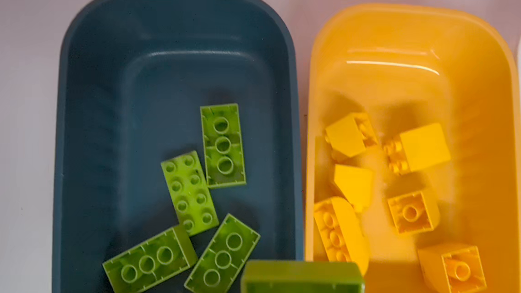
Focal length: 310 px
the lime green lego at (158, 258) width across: 3.3 cm
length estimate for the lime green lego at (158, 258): 6.8 cm
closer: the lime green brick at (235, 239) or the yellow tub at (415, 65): The lime green brick
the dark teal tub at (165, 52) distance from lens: 27.8 cm
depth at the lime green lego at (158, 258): 24.2 cm
